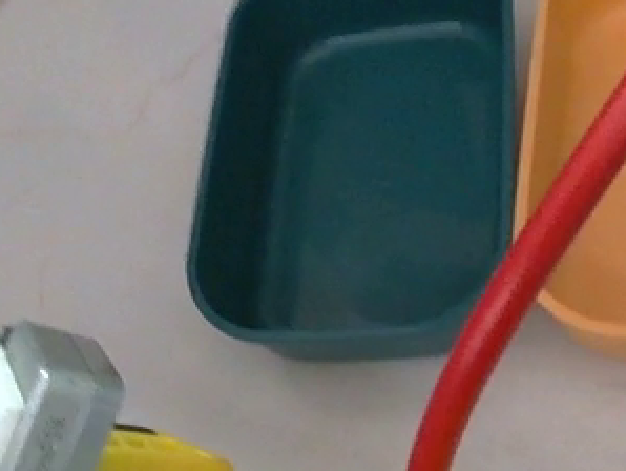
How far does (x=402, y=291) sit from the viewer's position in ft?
1.466

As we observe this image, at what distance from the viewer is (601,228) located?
423mm

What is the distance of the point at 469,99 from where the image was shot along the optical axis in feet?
1.608

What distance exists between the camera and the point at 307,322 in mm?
459

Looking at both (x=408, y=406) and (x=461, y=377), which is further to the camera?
(x=408, y=406)

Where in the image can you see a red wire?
[543, 244]

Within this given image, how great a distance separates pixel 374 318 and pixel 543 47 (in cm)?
16.4

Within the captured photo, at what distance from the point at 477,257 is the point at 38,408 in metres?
0.276

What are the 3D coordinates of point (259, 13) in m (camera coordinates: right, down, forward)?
(-0.030, -0.129, 0.508)

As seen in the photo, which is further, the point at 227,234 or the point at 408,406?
the point at 227,234

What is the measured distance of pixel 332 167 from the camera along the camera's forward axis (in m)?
0.502

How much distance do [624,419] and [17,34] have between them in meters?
0.524

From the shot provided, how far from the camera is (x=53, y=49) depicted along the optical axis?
0.641 m

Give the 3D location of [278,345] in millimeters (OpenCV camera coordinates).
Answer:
(-16, 54, 401)

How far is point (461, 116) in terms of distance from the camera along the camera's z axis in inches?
19.16

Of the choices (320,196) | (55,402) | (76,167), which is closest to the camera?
(55,402)

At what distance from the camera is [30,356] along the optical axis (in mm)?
224

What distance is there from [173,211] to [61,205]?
85mm
